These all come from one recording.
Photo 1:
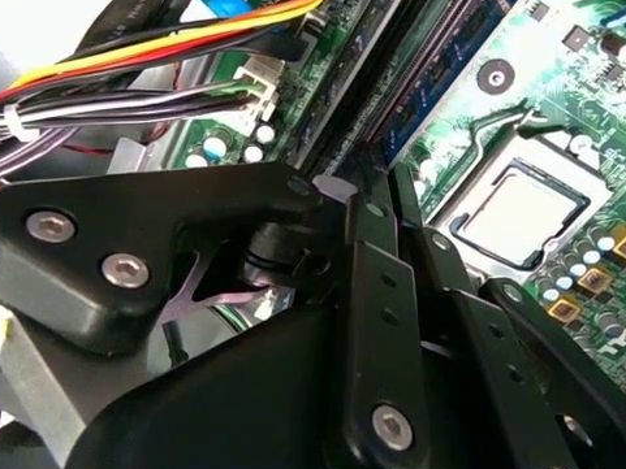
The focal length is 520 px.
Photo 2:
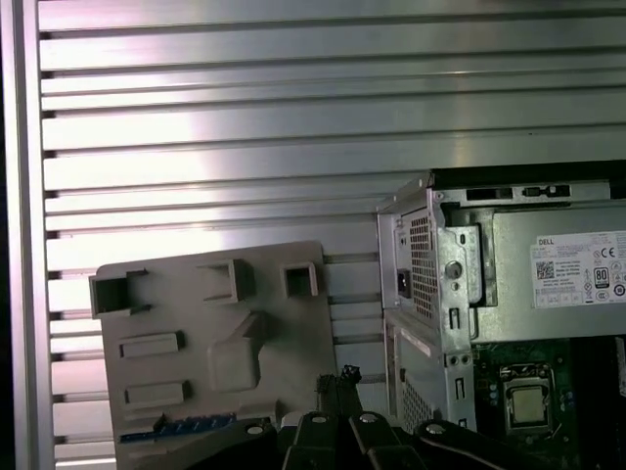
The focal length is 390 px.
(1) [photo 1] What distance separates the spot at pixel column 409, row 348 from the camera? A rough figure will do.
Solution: ~3 inches.
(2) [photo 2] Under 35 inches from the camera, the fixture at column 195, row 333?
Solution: Yep.
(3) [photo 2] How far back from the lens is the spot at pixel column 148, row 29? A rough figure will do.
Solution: ~15 inches.
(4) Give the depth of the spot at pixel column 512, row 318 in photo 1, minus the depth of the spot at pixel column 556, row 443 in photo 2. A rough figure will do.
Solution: -10 inches.
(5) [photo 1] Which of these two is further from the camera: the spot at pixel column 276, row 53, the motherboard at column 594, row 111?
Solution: The motherboard at column 594, row 111.
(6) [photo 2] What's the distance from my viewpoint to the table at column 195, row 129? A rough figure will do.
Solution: ~15 inches.
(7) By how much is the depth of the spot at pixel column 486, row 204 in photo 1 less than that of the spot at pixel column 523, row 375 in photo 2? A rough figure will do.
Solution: 7 inches.
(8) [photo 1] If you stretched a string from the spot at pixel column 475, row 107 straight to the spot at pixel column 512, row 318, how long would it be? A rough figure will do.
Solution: ~3 inches.
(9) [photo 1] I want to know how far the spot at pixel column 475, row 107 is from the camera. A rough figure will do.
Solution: ~7 inches.
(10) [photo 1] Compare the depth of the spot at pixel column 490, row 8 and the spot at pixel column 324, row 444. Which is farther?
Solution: The spot at pixel column 490, row 8.
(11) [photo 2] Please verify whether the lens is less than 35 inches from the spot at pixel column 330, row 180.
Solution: Yep.
